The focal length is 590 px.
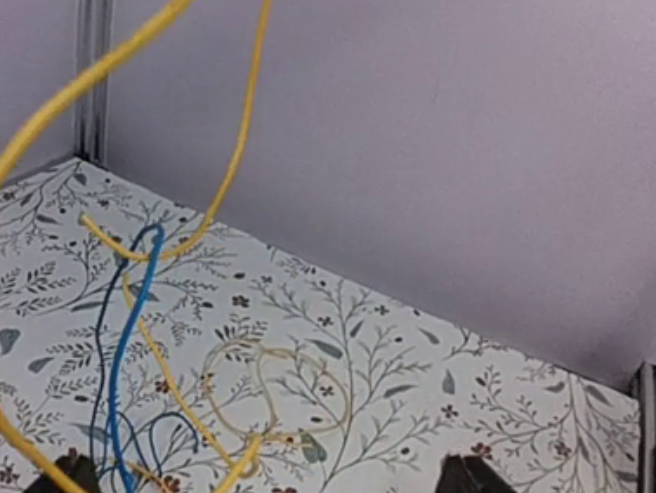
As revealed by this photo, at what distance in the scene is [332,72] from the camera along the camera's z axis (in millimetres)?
582

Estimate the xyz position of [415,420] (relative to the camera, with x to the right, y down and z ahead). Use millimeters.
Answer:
(71, 138, 455)

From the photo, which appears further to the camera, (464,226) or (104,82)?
(104,82)

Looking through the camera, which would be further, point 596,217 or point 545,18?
point 596,217

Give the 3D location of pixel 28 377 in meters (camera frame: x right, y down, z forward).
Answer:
(-0.221, 0.103, 0.397)

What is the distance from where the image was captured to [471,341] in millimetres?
556

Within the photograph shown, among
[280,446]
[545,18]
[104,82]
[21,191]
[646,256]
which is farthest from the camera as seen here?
[104,82]

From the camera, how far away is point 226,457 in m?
0.386

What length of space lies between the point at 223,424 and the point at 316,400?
0.256ft

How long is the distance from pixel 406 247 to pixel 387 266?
3.4 centimetres

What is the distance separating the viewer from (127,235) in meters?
0.579

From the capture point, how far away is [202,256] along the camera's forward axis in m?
0.579

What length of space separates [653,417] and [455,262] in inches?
10.33

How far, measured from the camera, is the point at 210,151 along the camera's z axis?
685 mm

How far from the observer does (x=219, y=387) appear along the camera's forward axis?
0.441 meters

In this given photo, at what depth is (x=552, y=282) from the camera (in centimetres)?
58.3

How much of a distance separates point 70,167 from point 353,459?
48.9cm
